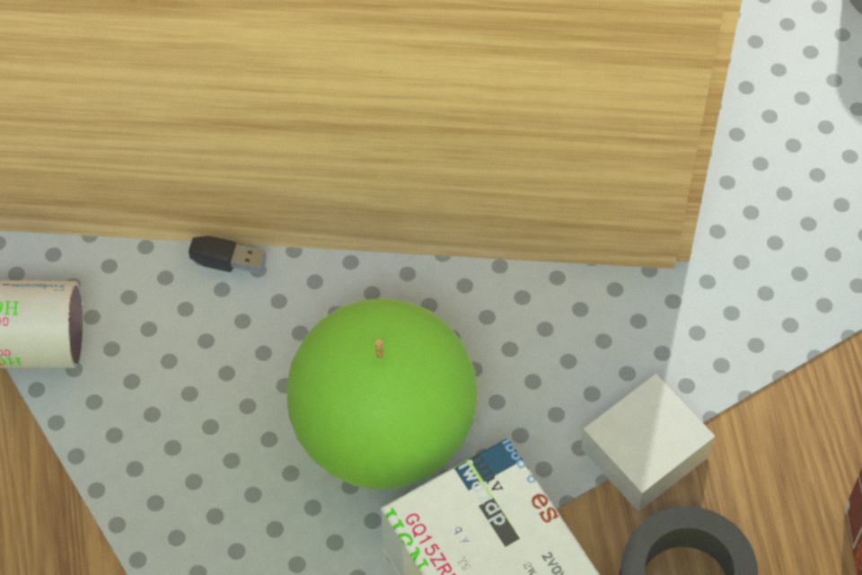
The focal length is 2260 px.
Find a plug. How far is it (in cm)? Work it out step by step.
Pixel: (225, 254)
Endpoints: (190, 247), (264, 264)
Span in pixels = √((264 - 190)² + (264 - 247)²) = 76 px
True span ≈ 3.0 cm
Depth = focal length × true span / span in pixels = 2260 × 3.0 / 76 = 89.2 cm
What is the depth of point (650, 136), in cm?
79.9
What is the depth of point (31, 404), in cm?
86.0
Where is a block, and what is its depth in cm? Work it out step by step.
Pixel: (646, 442)
Endpoints: (605, 474), (689, 409)
Span in pixels = √((689 - 605)² + (474 - 409)²) = 106 px
True span ≈ 4.0 cm
Depth = focal length × true span / span in pixels = 2260 × 4.0 / 106 = 85.3 cm
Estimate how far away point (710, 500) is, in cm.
84.1
